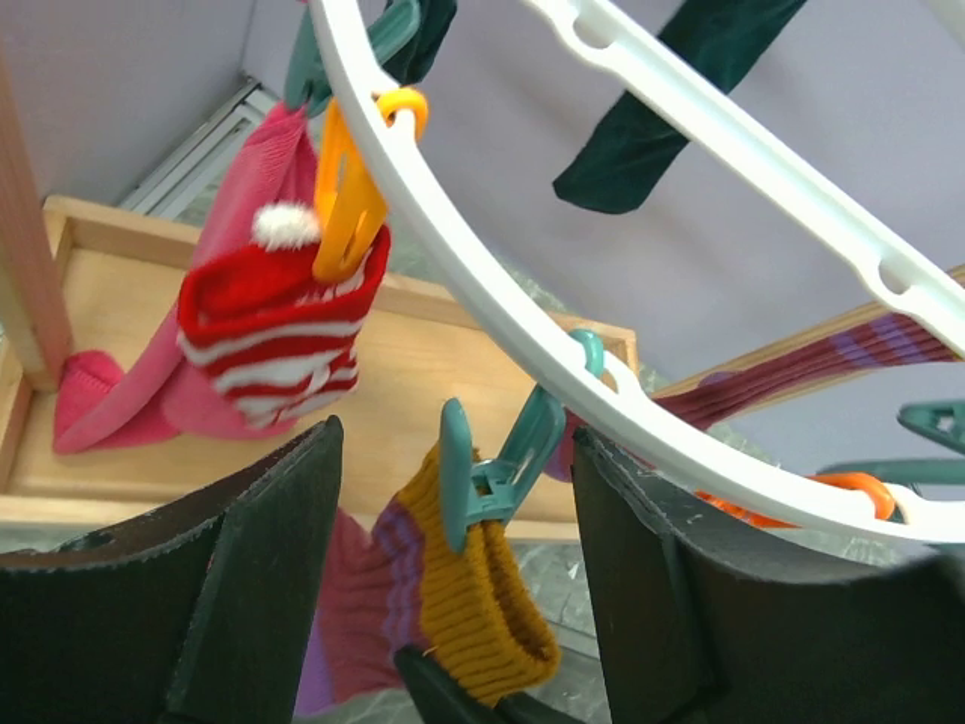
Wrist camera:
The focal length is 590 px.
Question: With respect to the pink sock near column 109, row 408, is the teal clip near column 490, row 489 on the right or the left as seen in the photo?
Answer: right

Question: How does the teal clip near column 490, row 489 compare with the pink sock near column 109, row 408 in distance from the camera? Answer closer or farther.
Answer: closer

